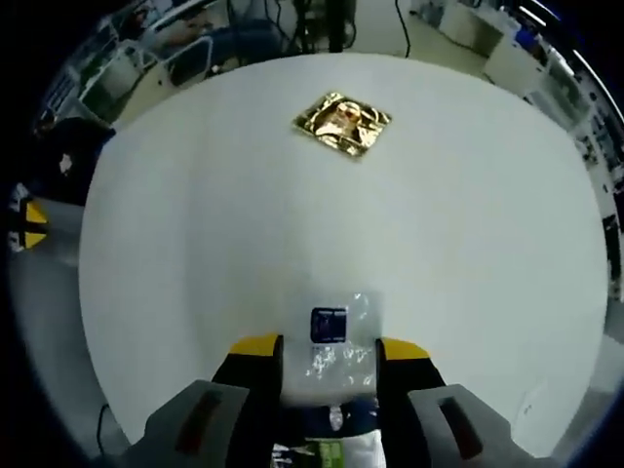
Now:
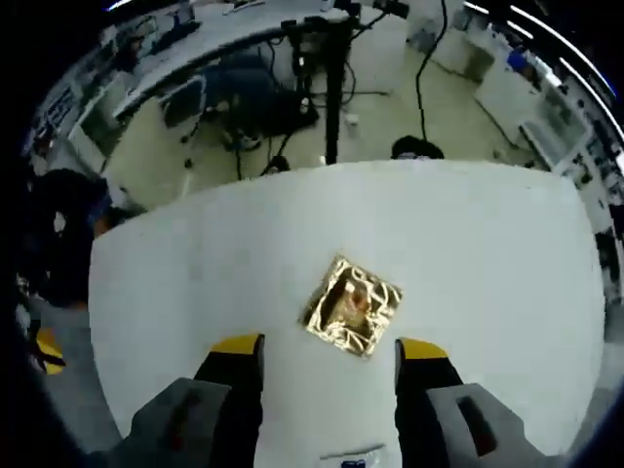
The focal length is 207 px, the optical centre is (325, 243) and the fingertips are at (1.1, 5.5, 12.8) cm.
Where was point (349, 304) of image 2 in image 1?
[342, 116]
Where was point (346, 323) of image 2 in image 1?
[338, 130]
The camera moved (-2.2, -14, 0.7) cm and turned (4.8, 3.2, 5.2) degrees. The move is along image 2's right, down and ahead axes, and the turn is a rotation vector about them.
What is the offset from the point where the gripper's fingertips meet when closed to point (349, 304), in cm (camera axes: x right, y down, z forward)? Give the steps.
Match in image 1: (342, 116)
Lens distortion: too large to triangulate
Depth by eye ≈ 15.1 cm
Right of the camera ≈ 1.8 cm
Down from the camera ≈ 4.6 cm
From the fingertips = (right, down, depth) - fingertips = (1.8, 4.6, 15.1) - (1.1, 5.5, 12.8) = (0.7, -0.9, 2.3) cm
Between the fingers? no
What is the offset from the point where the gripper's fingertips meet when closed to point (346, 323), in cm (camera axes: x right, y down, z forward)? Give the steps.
Match in image 1: (338, 130)
Lens distortion: too large to triangulate
Depth by eye ≈ 14.7 cm
Right of the camera ≈ 1.6 cm
Down from the camera ≈ 6.0 cm
From the fingertips = (right, down, depth) - fingertips = (1.6, 6.0, 14.7) - (1.1, 5.5, 12.8) = (0.5, 0.5, 1.9) cm
Between the fingers? no
